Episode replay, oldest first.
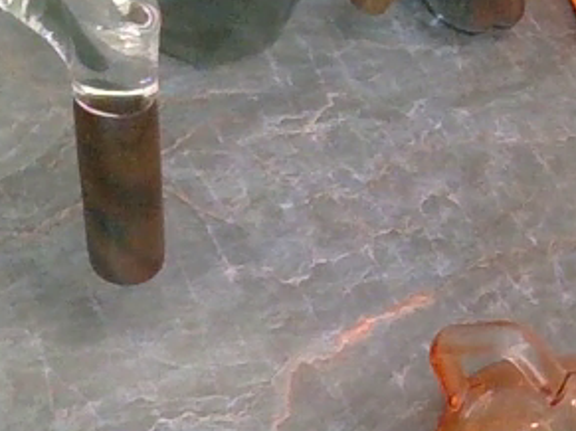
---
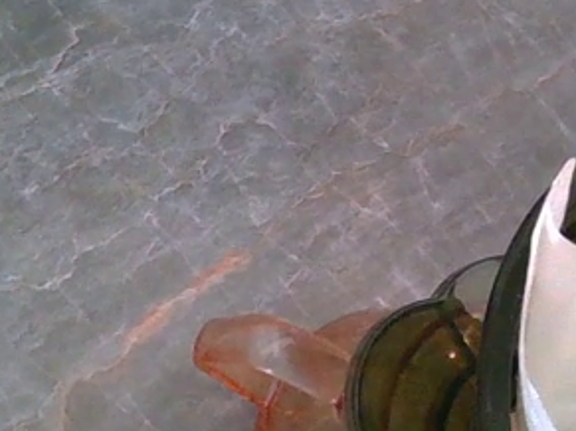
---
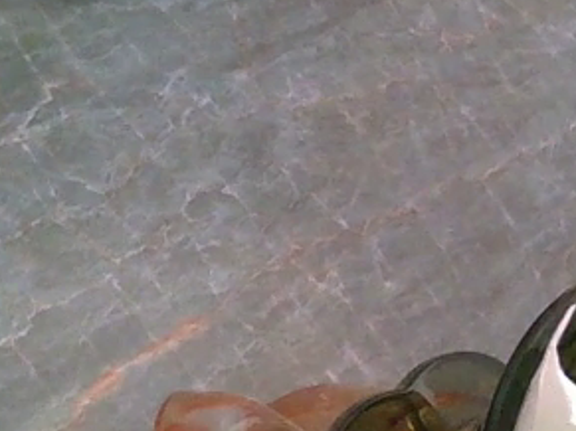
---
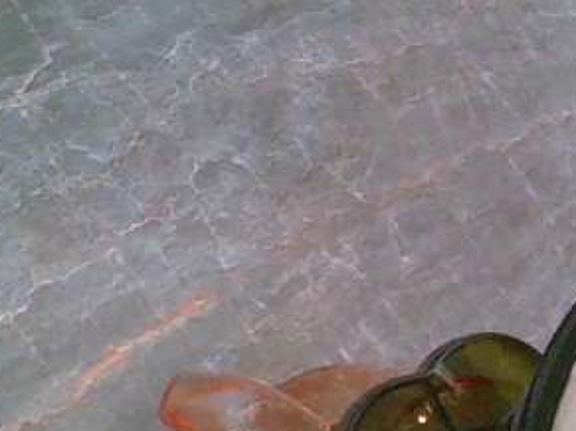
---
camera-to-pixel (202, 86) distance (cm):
29.5
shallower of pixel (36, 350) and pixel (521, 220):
pixel (36, 350)
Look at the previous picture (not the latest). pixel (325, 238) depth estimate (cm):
31.5
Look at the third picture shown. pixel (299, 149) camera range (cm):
32.5
